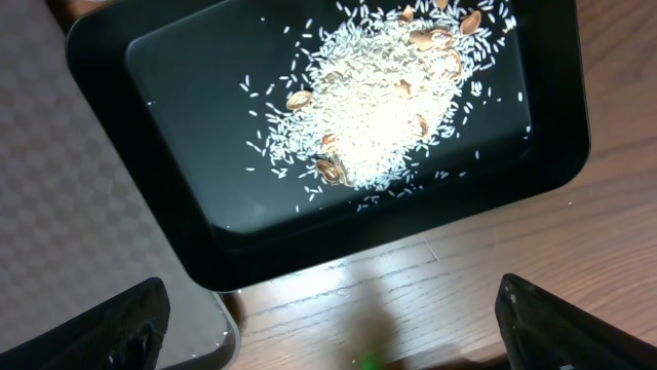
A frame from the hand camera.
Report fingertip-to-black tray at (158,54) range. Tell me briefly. Something like 20.5 cm.
